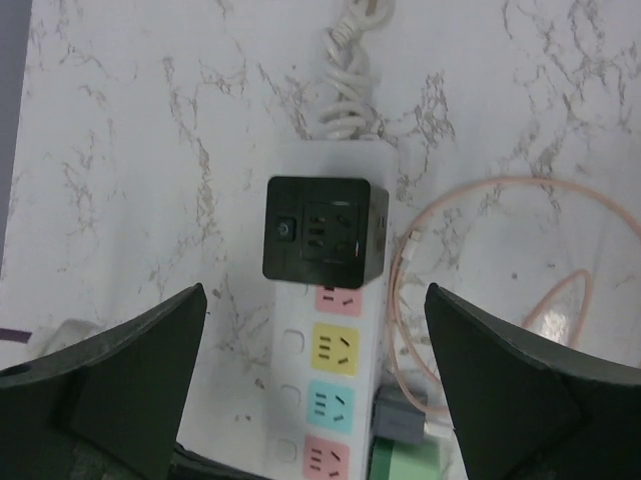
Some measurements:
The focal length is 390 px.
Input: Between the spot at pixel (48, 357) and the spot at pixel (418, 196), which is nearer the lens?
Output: The spot at pixel (48, 357).
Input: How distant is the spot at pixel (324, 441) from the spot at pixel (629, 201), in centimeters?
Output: Approximately 25.3 cm.
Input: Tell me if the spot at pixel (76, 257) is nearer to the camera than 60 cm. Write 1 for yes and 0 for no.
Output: 1
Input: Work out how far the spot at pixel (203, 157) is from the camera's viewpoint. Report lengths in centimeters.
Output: Approximately 34.2 cm.
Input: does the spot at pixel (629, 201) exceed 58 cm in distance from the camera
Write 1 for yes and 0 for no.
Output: 0
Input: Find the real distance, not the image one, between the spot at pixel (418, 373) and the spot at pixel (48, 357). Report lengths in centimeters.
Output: Approximately 25.1 cm.
